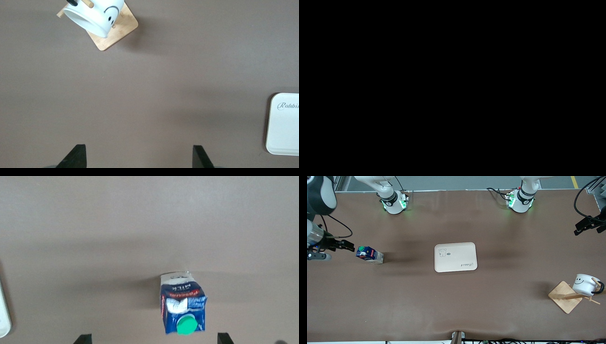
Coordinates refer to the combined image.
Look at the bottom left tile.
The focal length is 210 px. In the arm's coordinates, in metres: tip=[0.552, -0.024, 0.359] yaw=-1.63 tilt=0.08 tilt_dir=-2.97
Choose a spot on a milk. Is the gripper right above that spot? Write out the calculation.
Milk: pixel (182, 309)
Spot straight below the gripper: (160, 256)
Offset right in the image ~ 0.036 m
Offset up in the image ~ -0.051 m
Image right, in the arm's axes = (cos(yaw), sin(yaw)) = (cos(-1.63), sin(-1.63)) = (-0.059, -0.998)
Image up, in the arm's axes = (-sin(yaw), cos(yaw)) = (0.998, -0.059)
Move = offset right * image right + offset up * image up = 0.036 * (-0.059, -0.998) + (-0.051) * (0.998, -0.059) = (-0.053, -0.033) m
Goal = tip + move = (0.552, -0.024) + (-0.053, -0.033) = (0.499, -0.057) m
Distance to move = sqrt((-0.053)**2 + (-0.033)**2) = 0.062 m
Lined up (within 0.02 m)? 0.062 >= 0.02, so no
